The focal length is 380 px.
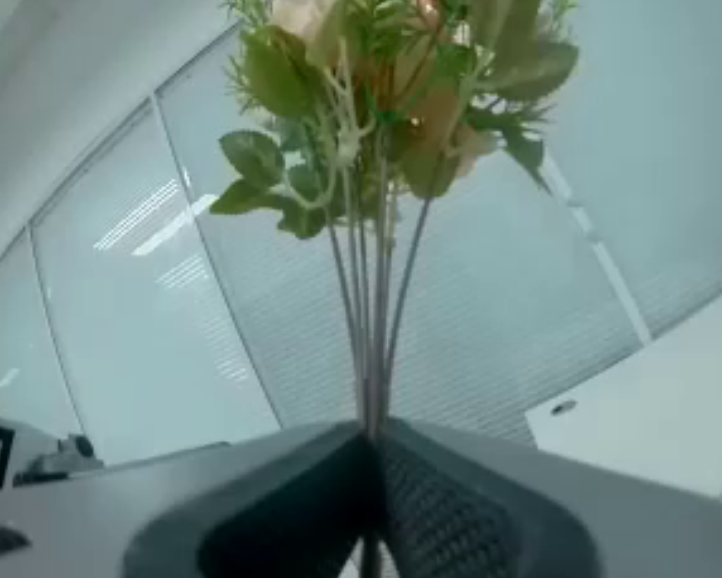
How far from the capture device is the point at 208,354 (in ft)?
4.20

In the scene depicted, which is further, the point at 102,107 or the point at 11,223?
the point at 11,223

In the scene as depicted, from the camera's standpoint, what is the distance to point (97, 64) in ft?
4.58

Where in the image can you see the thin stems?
[379,311]

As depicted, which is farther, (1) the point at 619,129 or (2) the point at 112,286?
(2) the point at 112,286

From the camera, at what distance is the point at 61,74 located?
147.8 centimetres

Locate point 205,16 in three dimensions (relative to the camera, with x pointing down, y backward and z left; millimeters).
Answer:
(-1065, -1216, 627)

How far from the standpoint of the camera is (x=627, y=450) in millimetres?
574

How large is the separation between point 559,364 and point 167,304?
130.6cm

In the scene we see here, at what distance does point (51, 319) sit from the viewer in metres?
1.56

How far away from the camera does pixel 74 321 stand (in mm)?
1507

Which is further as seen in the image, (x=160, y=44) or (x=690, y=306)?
(x=160, y=44)

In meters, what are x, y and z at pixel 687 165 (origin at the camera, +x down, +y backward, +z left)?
(-0.315, -0.834, -0.919)

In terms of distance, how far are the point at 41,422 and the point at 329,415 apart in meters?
1.65

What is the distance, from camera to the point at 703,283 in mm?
847

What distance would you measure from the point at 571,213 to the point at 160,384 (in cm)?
150.6

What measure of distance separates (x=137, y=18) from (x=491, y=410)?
209.3 cm

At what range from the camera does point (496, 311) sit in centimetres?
103.1
